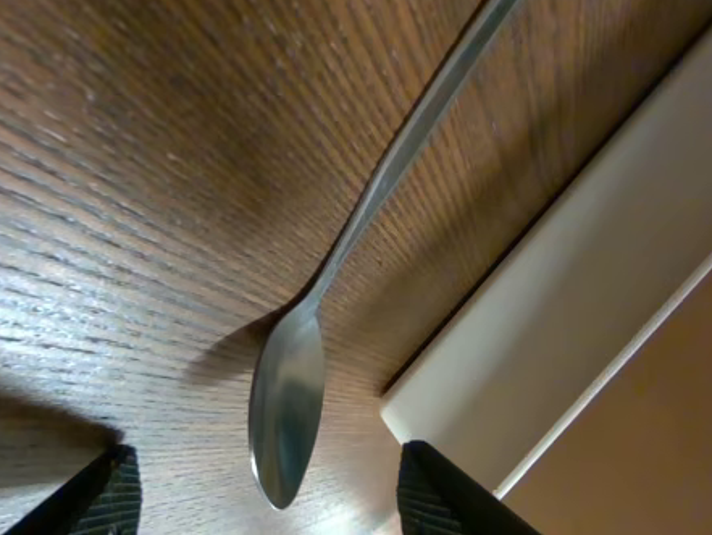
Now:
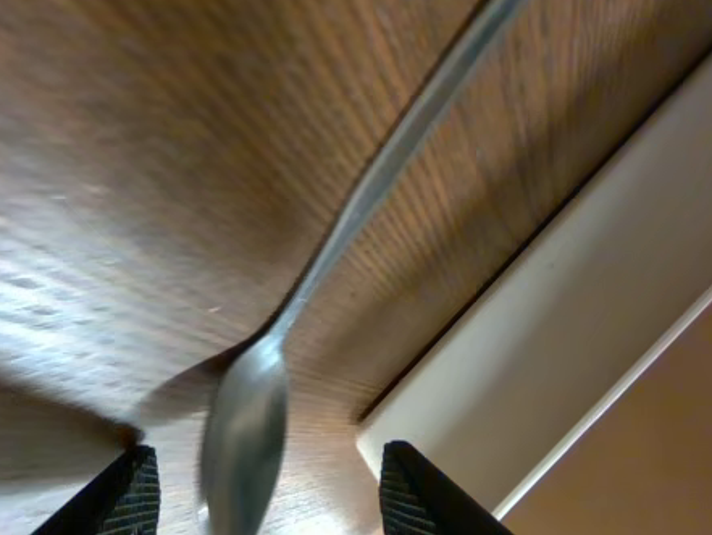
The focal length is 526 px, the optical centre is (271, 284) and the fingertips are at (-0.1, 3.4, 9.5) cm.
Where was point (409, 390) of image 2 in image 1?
[428, 362]
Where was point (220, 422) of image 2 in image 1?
[266, 381]
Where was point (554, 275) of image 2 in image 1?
[563, 250]
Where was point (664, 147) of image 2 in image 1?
[667, 119]
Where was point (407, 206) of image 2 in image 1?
[429, 175]
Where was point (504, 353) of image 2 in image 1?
[519, 322]
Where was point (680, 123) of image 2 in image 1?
[682, 95]
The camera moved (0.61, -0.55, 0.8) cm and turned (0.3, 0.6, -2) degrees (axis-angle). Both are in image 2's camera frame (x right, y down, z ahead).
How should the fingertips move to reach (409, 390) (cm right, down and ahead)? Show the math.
Same point in image 1: (428, 362)
Lens distortion: small
Without the rotation = (428, 362) rotated by (-0.3, -0.6, 2) degrees = (419, 370)
Shift in y = 370 − 390 = -20 px
Pixels from centre = 370 − 284 = 86 px
Depth = (focal length × move down − pixels from centre × move ahead) ÷ shift = (526 × (-0.55) − 86 × 0.8) ÷ (-20) = (-289.3 − 68.8) ÷ (-20) = -358.1 ÷ (-20) = 17.9 cm
Right of the camera = (x − centre x) × depth ÷ focal length = (409 − 271) × 17.9 ÷ 526 = 4.7 cm
Down from the camera = (y − centre y) × depth ÷ focal length = (390 − 284) × 17.9 ÷ 526 = 3.6 cm
From the fingertips = (right, down, depth) − fingertips = (4.7, 3.6, 17.9) − (-0.1, 3.4, 9.5) = (4.8, 0.2, 8.4) cm
Would closing now pinch that exact spot? no
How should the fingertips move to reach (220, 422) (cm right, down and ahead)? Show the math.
Same point in image 1: (266, 381)
Lens distortion: small
Without the rotation = (266, 381) rotated by (-0.3, -0.6, 2) degrees = (257, 384)
Shift in y = 384 − 422 = -38 px
Pixels from centre = 384 − 284 = 100 px
Depth = (focal length × move down − pixels from centre × move ahead) ÷ shift = (526 × (-0.55) − 100 × 0.8) ÷ (-38) = (-289.3 − 80) ÷ (-38) = -369.3 ÷ (-38) = 9.7 cm
Right of the camera = (x − centre x) × depth ÷ focal length = (220 − 271) × 9.7 ÷ 526 = -0.9 cm
Down from the camera = (y − centre y) × depth ÷ focal length = (422 − 284) × 9.7 ÷ 526 = 2.5 cm
From the fingertips = (right, down, depth) − fingertips = (-0.9, 2.5, 9.7) − (-0.1, 3.4, 9.5) = (-0.8, -0.9, 0.2) cm
Would closing now pinch that exact spot? maybe
